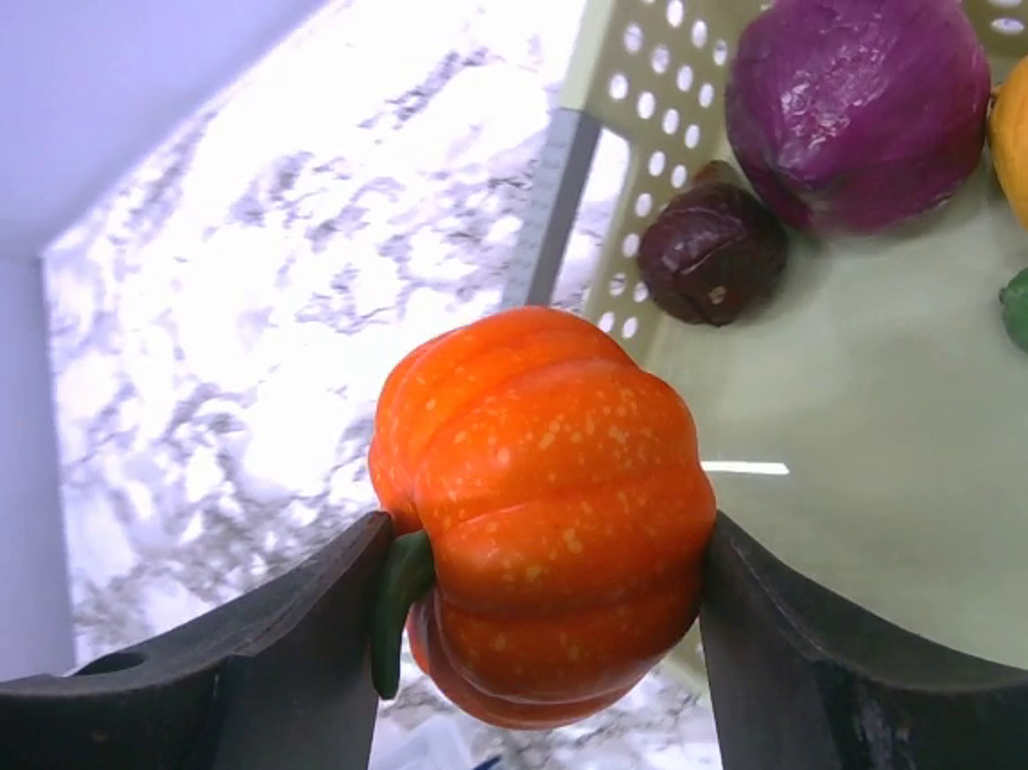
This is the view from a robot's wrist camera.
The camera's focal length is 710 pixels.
Can you estimate how wide the dark purple fruit actually is? Tell me briefly.
=> Around 4.8 centimeters across.
Camera-to-dark purple fruit range? Answer in a sentence.
=> The dark purple fruit sits about 23.0 centimeters away.
